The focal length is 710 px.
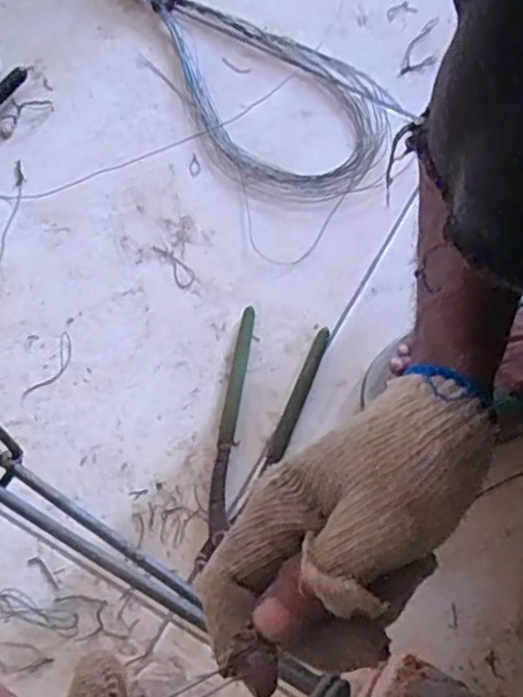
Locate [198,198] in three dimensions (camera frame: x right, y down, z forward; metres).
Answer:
(-0.059, -0.139, 0.662)

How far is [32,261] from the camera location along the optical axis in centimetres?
63.2

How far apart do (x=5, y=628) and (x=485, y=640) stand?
0.361 m

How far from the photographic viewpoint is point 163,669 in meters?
0.515

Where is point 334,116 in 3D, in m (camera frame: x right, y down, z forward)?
(0.070, -0.222, 0.689)

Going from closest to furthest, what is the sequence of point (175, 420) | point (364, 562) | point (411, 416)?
point (364, 562) < point (411, 416) < point (175, 420)

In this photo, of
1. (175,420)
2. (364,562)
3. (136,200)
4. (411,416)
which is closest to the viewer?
(364,562)

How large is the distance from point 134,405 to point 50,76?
34.6cm

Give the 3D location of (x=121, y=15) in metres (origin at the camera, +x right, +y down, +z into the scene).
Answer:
(-0.143, -0.337, 0.727)

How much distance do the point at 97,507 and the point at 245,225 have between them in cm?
28.1

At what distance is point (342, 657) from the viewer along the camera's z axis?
0.276 meters

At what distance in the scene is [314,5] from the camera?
2.400 ft

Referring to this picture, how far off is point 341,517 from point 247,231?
40.8cm

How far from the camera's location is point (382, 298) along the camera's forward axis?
62.5cm

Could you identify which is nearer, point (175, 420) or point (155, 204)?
point (175, 420)

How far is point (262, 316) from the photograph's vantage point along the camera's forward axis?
2.025 feet

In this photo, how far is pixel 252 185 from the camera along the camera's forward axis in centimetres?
66.5

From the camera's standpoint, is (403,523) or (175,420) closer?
(403,523)

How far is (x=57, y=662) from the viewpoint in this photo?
1.690 feet

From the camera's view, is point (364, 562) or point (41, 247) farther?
point (41, 247)

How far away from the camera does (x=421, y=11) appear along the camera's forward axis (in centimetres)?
73.2

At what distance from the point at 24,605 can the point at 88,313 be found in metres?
0.245

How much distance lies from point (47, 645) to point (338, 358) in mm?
324
